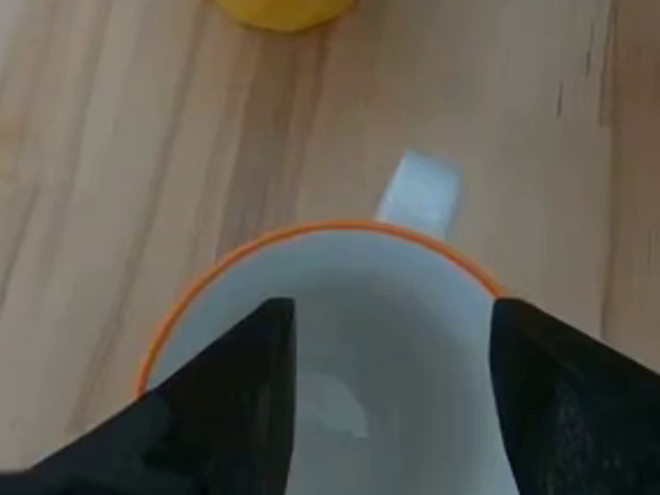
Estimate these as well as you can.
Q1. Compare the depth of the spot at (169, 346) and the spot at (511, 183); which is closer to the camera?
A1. The spot at (169, 346) is the nearer one.

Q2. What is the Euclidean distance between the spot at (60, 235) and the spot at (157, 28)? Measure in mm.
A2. Around 88 millimeters, point to point.

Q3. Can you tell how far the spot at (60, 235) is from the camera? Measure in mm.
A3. Depth: 263 millimeters.

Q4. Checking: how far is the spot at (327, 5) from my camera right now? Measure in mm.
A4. Its depth is about 274 millimeters.

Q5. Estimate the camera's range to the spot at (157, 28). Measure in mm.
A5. Its depth is about 285 millimeters.

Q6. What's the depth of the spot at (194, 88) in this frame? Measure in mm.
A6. Estimated at 280 millimeters.

